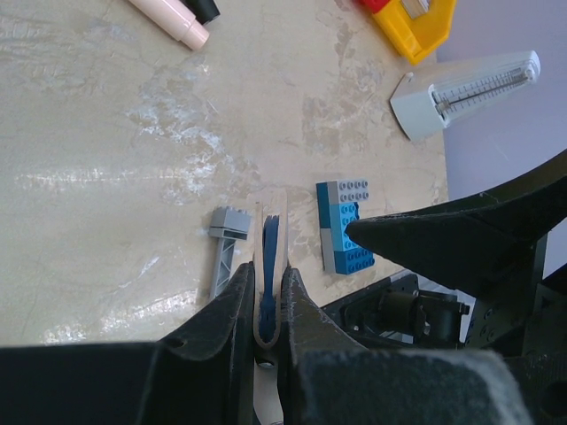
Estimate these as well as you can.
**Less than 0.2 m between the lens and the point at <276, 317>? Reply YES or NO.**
YES

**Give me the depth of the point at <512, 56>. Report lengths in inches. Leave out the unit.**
19.4

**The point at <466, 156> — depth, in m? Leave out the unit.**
0.707

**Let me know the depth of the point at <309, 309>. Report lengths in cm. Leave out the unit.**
9.4

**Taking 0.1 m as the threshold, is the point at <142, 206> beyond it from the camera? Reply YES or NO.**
YES

